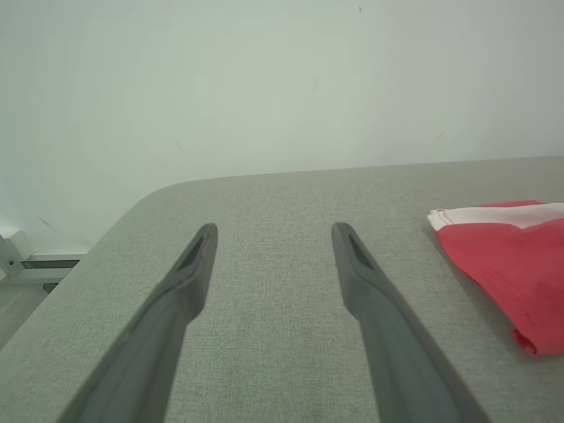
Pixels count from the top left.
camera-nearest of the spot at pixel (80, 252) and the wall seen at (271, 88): the wall seen at (271, 88)
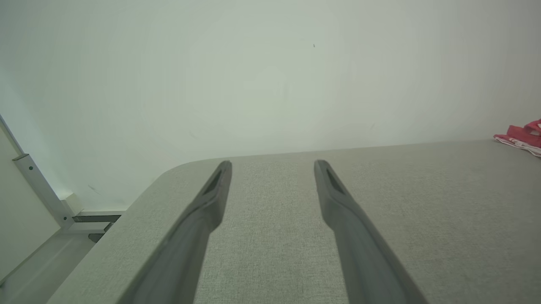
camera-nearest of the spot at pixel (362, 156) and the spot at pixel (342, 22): the spot at pixel (362, 156)
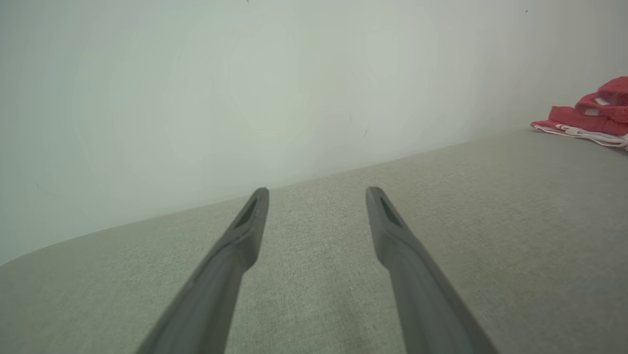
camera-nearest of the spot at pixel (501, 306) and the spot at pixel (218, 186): the spot at pixel (501, 306)
